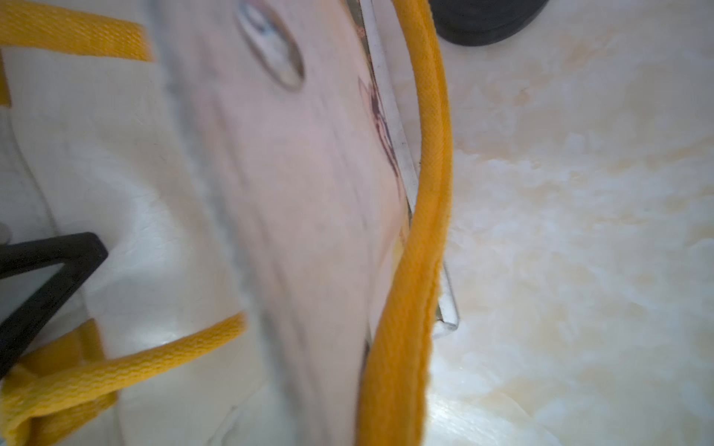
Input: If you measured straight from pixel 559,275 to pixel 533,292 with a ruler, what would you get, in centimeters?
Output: 2.3 cm
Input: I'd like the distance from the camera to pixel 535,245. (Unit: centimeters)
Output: 21.0 cm
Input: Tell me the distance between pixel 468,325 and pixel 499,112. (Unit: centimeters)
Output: 18.1 cm
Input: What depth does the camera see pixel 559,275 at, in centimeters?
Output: 20.3 cm
